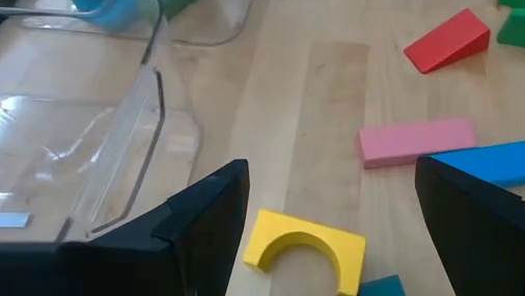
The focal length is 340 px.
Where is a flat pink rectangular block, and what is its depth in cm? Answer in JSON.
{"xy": [414, 141], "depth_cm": 21.8}
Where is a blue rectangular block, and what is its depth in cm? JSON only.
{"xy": [491, 161], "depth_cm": 20.8}
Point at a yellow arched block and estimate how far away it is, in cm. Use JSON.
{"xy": [310, 225], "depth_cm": 17.6}
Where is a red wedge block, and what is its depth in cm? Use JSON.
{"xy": [447, 39], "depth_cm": 26.2}
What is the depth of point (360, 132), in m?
0.223
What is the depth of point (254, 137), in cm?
23.9
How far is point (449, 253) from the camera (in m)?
0.088
